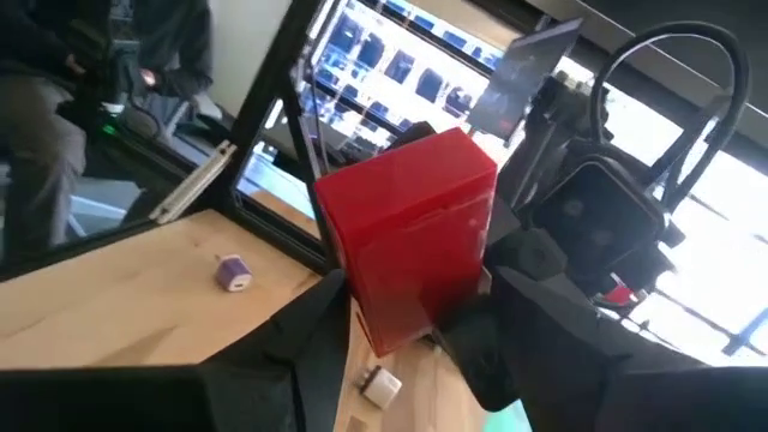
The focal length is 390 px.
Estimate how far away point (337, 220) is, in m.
0.07
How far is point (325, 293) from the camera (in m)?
0.09
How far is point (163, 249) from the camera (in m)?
0.44
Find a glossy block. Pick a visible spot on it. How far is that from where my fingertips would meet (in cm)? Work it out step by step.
Where the fingertips would meet: at (429, 283), depth: about 10.9 cm
Glossy block: at (413, 240), depth: about 8.2 cm
Ahead = object depth - fingertip depth = 8.2 - 10.9 = -2.7 cm
Right of the fingertips: about -0.6 cm
Down from the fingertips: about -1.4 cm
Distance = sqrt(ahead^2 + right^2 + down^2) = sqrt((-2.7)^2 + (-0.6)^2 + (-1.4)^2) = 3.1 cm
